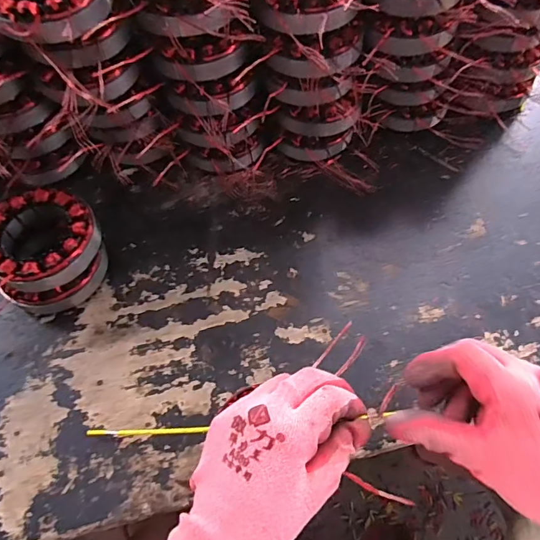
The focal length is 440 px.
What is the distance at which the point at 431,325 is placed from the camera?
1.221 ft

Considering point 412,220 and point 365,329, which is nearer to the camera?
point 365,329

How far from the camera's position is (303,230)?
42.2cm

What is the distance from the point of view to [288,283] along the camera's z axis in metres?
0.40

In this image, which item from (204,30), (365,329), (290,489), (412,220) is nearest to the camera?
(290,489)

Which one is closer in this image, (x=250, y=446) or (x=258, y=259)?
(x=250, y=446)

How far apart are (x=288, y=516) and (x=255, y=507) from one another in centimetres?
2.0

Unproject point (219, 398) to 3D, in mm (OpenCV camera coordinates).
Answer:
(-39, 102, 352)

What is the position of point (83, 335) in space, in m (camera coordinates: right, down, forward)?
(-0.158, 0.056, 0.382)

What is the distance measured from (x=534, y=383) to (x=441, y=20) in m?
0.29

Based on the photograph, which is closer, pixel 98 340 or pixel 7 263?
pixel 7 263

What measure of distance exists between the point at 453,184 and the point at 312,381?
272 mm

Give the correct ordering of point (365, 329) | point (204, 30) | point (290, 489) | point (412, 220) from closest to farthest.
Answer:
1. point (290, 489)
2. point (204, 30)
3. point (365, 329)
4. point (412, 220)

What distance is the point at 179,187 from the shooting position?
1.447ft

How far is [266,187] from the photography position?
17.39 inches

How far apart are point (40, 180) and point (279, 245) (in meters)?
0.24

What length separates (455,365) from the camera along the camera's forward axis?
26.5 cm

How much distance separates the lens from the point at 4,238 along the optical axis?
36.2cm

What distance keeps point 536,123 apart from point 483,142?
7.2cm

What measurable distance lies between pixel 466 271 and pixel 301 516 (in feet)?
0.84

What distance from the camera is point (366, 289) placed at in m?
0.39

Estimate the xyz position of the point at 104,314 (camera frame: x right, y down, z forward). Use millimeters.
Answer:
(-142, 39, 388)

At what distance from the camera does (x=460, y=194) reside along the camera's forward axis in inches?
17.06
